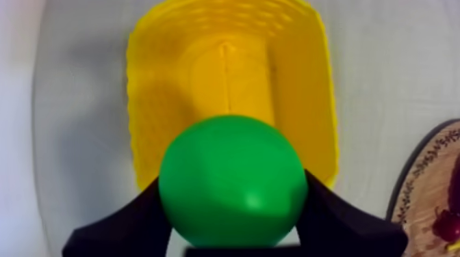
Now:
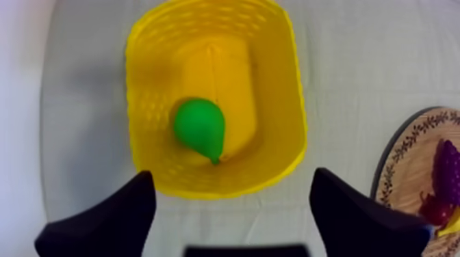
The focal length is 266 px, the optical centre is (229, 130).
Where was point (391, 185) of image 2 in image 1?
[409, 201]
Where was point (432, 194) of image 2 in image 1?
[447, 209]
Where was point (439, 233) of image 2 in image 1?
[449, 247]
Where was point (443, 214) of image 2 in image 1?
[457, 232]
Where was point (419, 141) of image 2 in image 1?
[440, 156]
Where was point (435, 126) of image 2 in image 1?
[456, 139]
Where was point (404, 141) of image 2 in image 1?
[426, 156]
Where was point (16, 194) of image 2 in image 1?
[10, 203]
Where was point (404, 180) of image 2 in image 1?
[421, 196]
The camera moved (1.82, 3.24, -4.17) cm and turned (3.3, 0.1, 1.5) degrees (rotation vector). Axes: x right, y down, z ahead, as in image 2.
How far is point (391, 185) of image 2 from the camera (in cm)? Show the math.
In image 1: (409, 201)
Lens distortion: too large to triangulate
Depth by eye ≈ 37.2 cm
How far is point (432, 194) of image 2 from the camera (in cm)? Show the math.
In image 1: (447, 209)
Lens distortion: too large to triangulate
Depth by eye ≈ 37.7 cm
